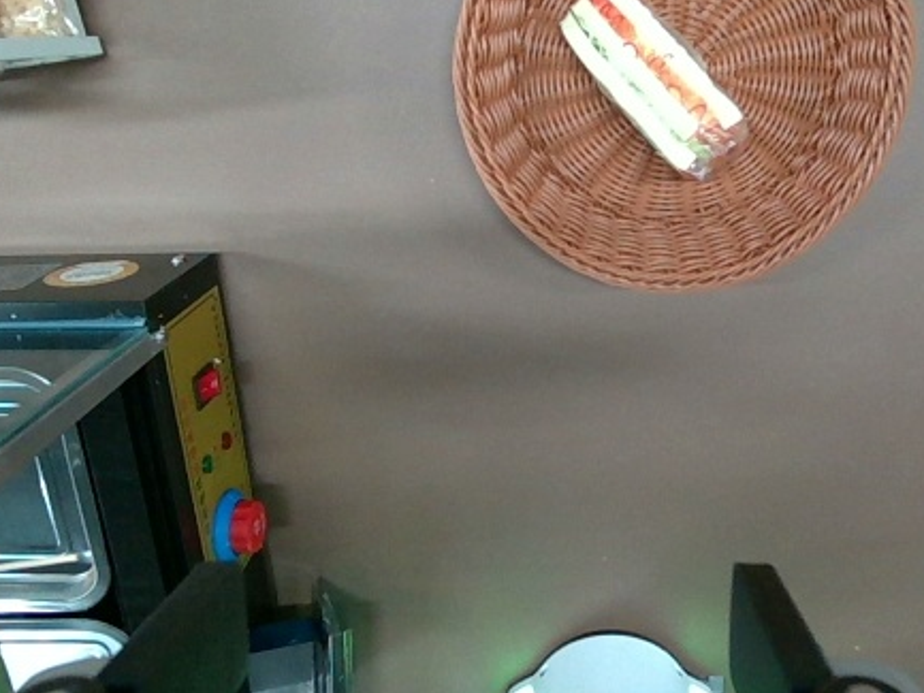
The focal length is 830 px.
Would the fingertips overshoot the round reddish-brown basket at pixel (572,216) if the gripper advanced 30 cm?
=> No
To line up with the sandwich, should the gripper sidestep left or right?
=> Right
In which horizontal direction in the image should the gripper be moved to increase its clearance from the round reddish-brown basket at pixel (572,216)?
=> Left
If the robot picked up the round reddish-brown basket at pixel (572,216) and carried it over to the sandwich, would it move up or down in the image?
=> Up
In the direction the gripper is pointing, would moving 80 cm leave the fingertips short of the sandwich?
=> No
